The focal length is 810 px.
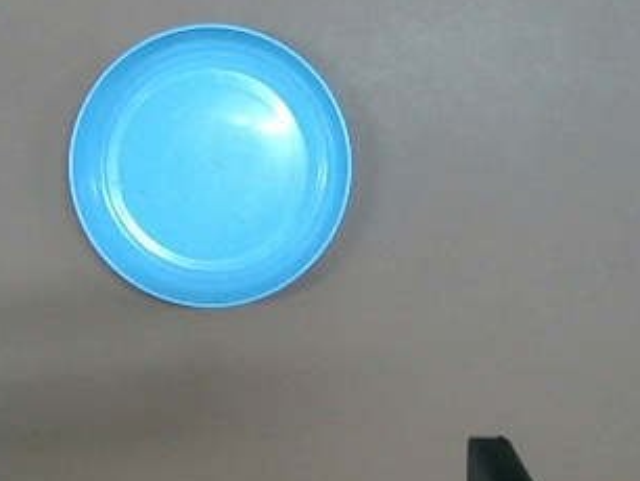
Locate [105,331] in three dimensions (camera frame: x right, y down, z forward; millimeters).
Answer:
(-157, 66, 595)

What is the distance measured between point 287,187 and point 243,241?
0.050 m

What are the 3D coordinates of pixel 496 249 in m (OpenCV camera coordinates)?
(0.127, 0.006, 0.595)

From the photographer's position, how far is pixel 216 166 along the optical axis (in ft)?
1.895

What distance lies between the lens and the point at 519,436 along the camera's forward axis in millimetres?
611

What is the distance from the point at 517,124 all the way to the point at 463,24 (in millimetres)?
82

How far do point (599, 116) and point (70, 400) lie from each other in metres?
0.438

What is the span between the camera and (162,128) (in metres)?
0.575

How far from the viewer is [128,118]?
1.877 ft

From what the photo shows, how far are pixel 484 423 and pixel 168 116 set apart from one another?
1.049 feet

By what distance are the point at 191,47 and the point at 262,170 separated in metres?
0.102

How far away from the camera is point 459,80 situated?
0.581m

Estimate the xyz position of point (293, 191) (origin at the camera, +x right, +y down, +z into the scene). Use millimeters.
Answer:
(-19, -36, 580)

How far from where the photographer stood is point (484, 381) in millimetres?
606

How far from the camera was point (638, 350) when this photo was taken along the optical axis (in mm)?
606

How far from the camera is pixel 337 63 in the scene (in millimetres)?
577

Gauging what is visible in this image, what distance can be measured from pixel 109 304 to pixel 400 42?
284mm

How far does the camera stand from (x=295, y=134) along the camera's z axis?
1.893 ft
